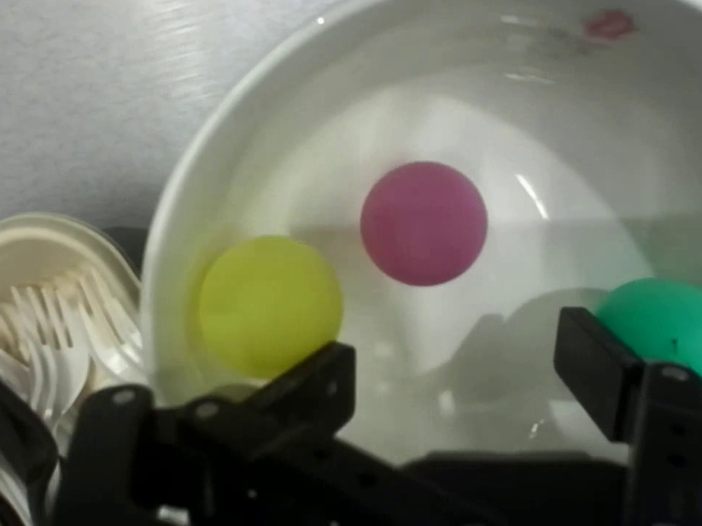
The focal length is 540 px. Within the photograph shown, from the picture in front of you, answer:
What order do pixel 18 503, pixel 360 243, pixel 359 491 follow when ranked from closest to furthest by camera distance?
pixel 359 491, pixel 360 243, pixel 18 503

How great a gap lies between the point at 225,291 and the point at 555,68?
0.366 ft

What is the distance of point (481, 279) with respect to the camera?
194 millimetres

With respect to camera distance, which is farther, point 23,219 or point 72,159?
point 72,159

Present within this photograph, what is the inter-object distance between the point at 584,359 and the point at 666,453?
0.189ft

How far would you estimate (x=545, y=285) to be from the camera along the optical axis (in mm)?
192

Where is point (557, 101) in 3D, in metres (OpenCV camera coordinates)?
(0.063, -0.049, 0.165)

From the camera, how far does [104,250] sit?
15.2 cm

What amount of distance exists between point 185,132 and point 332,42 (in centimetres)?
8.0

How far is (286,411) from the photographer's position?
0.354 ft

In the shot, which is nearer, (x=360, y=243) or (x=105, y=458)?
(x=105, y=458)

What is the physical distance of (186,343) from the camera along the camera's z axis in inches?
5.95

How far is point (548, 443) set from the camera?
0.630 feet

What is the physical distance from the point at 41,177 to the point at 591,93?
0.19m

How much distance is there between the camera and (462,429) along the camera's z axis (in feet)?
0.66

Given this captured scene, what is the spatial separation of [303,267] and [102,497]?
0.08 m

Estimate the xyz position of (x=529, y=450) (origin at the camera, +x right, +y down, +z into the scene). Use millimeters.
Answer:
(64, 67, 194)

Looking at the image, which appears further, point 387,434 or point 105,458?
point 387,434

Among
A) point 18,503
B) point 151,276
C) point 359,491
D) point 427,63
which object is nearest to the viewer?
point 359,491

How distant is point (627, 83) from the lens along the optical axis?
147 mm

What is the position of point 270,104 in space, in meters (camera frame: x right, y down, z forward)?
(-0.022, -0.043, 0.144)

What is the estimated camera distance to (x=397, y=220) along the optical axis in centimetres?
18.3

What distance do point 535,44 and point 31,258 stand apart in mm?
164
